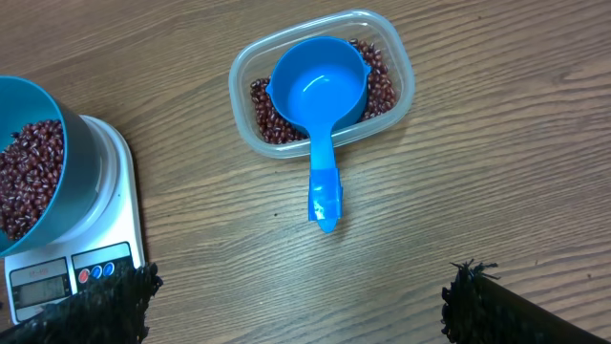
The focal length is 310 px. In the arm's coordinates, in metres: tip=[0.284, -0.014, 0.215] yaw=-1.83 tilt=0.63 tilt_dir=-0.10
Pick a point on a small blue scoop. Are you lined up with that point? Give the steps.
Small blue scoop: at (320, 91)
Spot straight below the gripper: (328, 247)
Error right in the picture ≈ -0.006 m
Error up in the picture ≈ 0.156 m
Picture right, in the arm's axes = (cos(yaw), sin(yaw)) = (cos(-1.83), sin(-1.83)) = (-0.256, -0.967)
Picture up, in the arm's axes = (-sin(yaw), cos(yaw)) = (0.967, -0.256)
Move = error right × picture right + error up × picture up = -0.006 × (-0.256, -0.967) + 0.156 × (0.967, -0.256) = (0.152, -0.034) m
New position = tip + move = (0.284, -0.014) + (0.152, -0.034) = (0.436, -0.048) m
Length of the move = √(0.152² + (-0.034)²) = 0.156 m
Lined up (within 0.02 m)? 0.156 ≥ 0.02, so no
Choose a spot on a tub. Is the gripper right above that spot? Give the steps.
Tub: at (401, 66)
Spot straight below the gripper: (328, 247)
Error right in the picture ≈ 0.067 m
Error up in the picture ≈ 0.157 m
Picture right, in the arm's axes = (cos(yaw), sin(yaw)) = (cos(-1.83), sin(-1.83)) = (-0.256, -0.967)
Picture up, in the arm's axes = (-sin(yaw), cos(yaw)) = (0.967, -0.256)
Move = error right × picture right + error up × picture up = 0.067 × (-0.256, -0.967) + 0.157 × (0.967, -0.256) = (0.135, -0.105) m
New position = tip + move = (0.284, -0.014) + (0.135, -0.105) = (0.419, -0.119) m
Length of the move = √(0.135² + (-0.105)²) = 0.171 m
Lined up (within 0.02 m)? 0.171 ≥ 0.02, so no
